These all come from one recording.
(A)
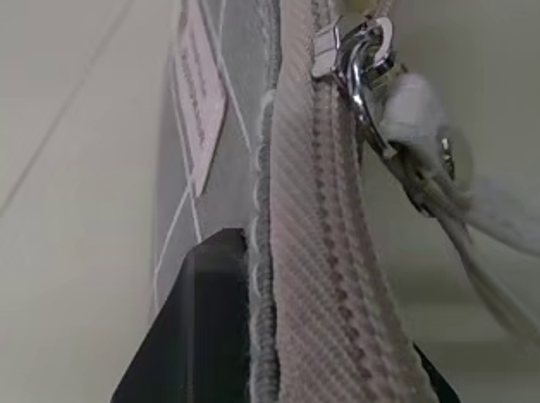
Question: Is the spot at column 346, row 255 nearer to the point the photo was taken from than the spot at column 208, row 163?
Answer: Yes.

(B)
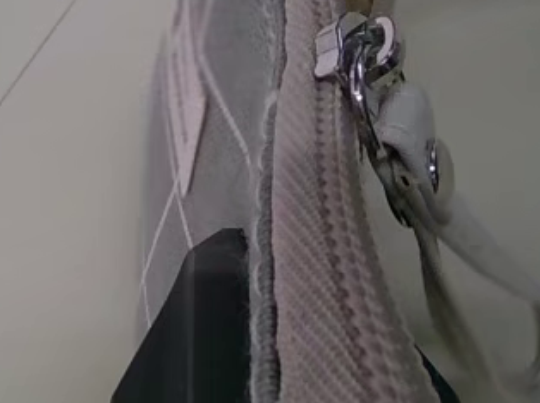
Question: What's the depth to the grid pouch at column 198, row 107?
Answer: 12.8cm.

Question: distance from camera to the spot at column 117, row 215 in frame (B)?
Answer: 21.6cm.

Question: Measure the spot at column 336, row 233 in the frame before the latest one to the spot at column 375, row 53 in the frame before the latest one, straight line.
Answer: 2.2cm.

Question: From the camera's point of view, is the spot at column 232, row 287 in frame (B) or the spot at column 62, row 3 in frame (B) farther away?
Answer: The spot at column 62, row 3 in frame (B).

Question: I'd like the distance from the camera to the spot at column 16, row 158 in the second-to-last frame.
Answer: 30.8cm.

